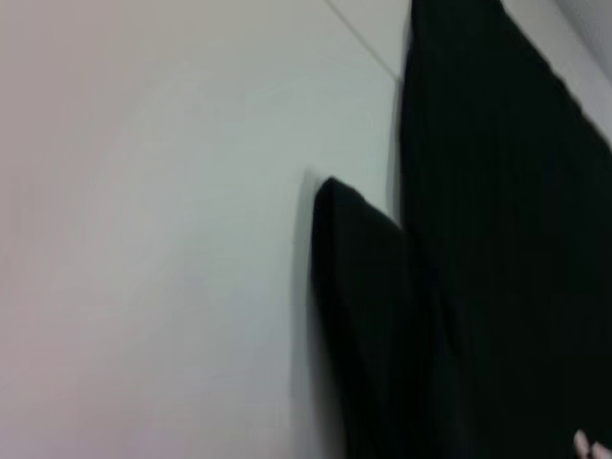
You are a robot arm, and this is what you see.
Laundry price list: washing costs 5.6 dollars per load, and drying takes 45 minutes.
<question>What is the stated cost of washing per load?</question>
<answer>The stated cost of washing is 5.6 dollars per load.</answer>
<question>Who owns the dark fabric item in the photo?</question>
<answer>Cannot be determined from the photo.</answer>
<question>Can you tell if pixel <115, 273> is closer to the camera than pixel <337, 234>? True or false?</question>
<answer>True.</answer>
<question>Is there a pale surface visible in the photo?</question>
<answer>Yes, a pale surface is visible in the photo.</answer>
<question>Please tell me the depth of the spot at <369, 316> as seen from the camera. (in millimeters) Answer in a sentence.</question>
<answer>That's 241 mm.</answer>
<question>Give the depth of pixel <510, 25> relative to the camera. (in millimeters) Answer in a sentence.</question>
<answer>I'd say 573 mm.</answer>
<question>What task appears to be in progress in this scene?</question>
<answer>Possibly handling or folding fabric.</answer>
